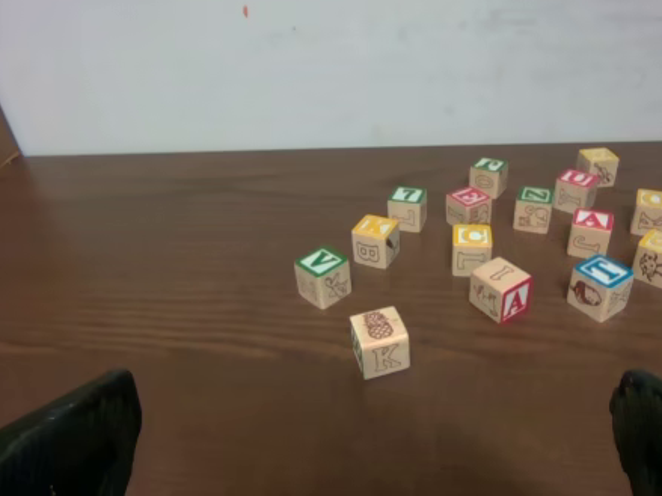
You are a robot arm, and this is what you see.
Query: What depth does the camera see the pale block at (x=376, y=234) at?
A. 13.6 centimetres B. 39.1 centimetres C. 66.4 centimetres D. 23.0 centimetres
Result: B. 39.1 centimetres
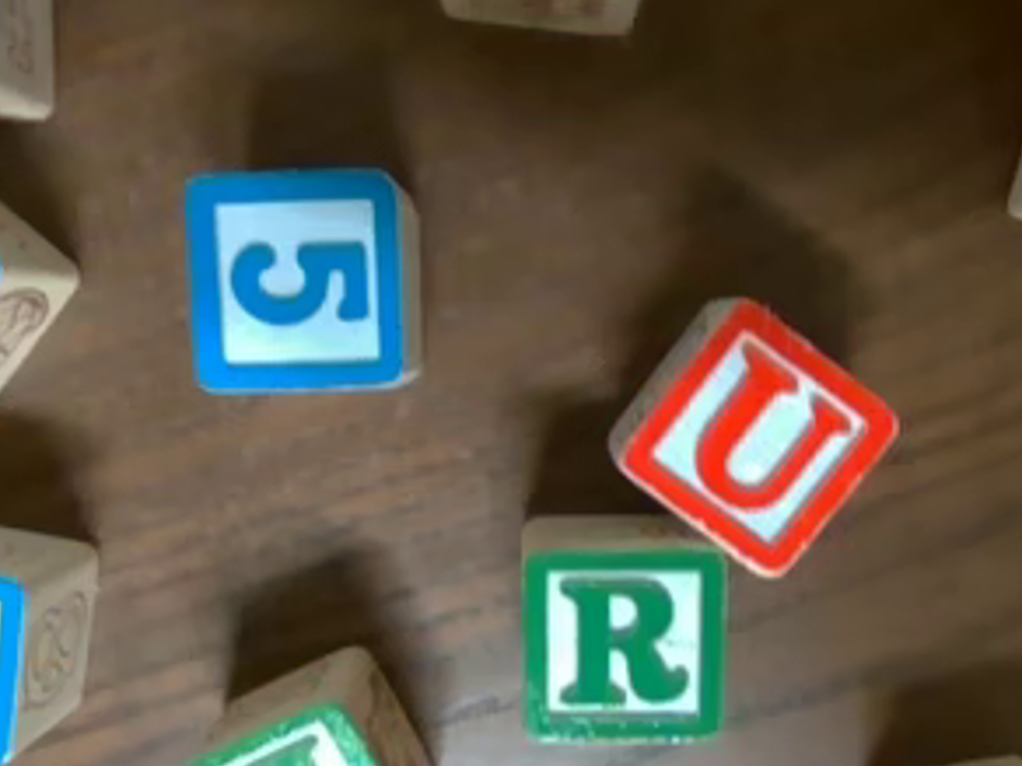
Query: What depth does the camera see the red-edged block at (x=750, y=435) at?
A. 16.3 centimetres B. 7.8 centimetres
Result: A. 16.3 centimetres
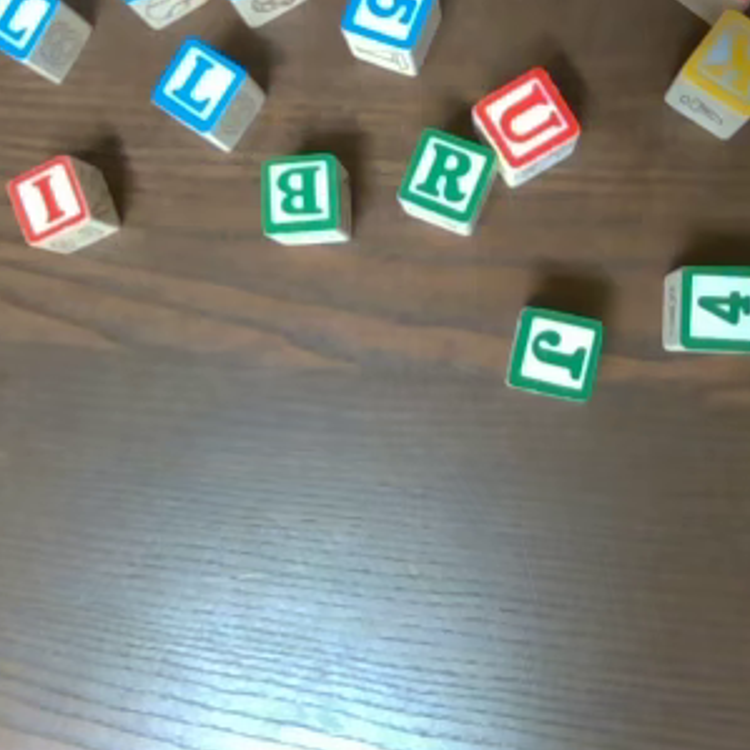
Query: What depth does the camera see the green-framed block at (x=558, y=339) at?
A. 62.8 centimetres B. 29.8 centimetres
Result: B. 29.8 centimetres
